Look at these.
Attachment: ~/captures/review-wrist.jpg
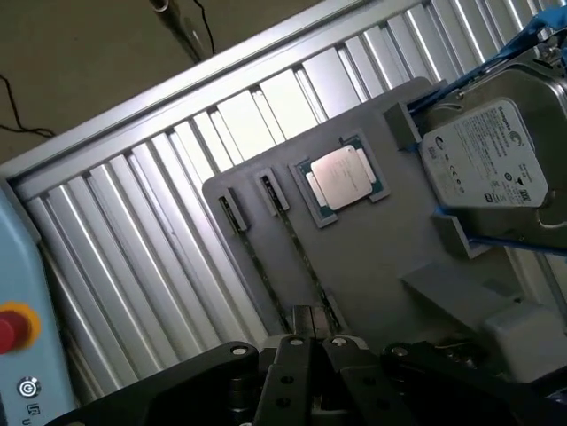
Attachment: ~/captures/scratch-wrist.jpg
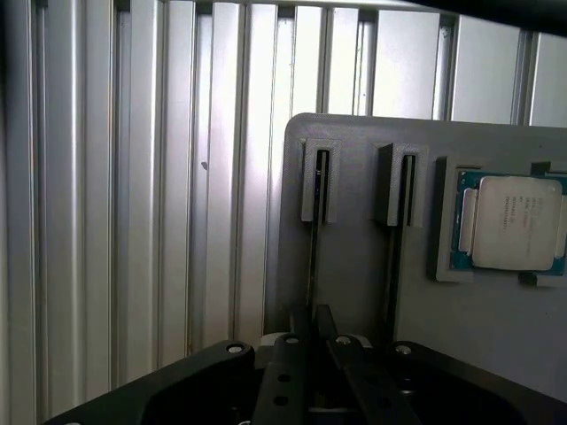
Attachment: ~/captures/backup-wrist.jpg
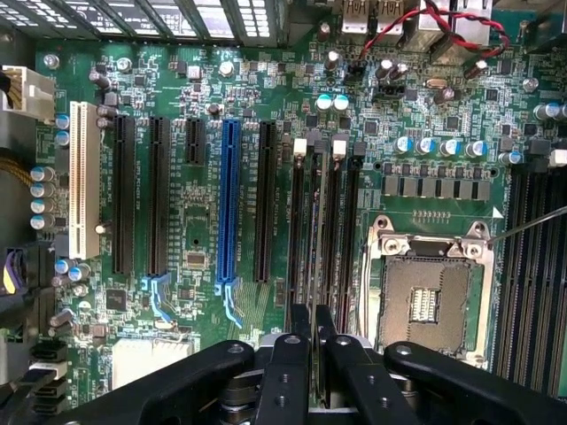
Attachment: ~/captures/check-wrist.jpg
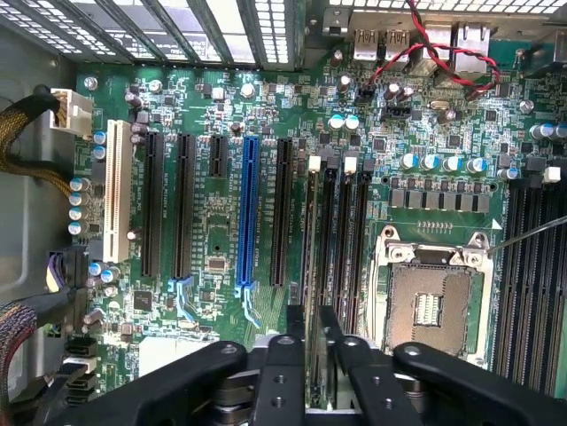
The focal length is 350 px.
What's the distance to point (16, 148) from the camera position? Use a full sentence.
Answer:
The distance between the lens and point (16, 148) is 181 millimeters.
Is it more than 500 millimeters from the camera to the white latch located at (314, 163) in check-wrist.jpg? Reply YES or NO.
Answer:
NO.
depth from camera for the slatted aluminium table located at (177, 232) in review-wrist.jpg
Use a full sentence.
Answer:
From where the picture was taken, the slatted aluminium table located at (177, 232) in review-wrist.jpg is about 297 millimeters away.
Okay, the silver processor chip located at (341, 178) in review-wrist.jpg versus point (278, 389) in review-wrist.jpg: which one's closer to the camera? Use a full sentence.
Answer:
From the camera's viewpoint, the closer of the silver processor chip located at (341, 178) in review-wrist.jpg and point (278, 389) in review-wrist.jpg is point (278, 389) in review-wrist.jpg.
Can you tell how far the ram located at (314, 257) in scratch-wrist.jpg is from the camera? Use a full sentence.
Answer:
The ram located at (314, 257) in scratch-wrist.jpg has a depth from the camera of 167 millimeters.
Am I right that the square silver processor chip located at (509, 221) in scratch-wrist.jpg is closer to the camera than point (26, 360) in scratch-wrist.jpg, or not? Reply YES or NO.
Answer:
YES.
